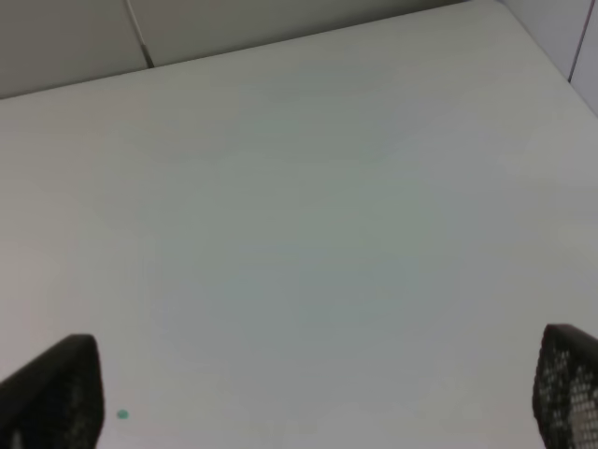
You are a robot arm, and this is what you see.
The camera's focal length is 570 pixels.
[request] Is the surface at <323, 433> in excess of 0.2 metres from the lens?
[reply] Yes.
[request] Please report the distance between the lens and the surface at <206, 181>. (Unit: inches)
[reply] 20.8 inches.
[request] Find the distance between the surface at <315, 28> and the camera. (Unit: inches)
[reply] 26.3 inches.
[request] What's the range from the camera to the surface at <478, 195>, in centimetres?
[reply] 48.2 centimetres.
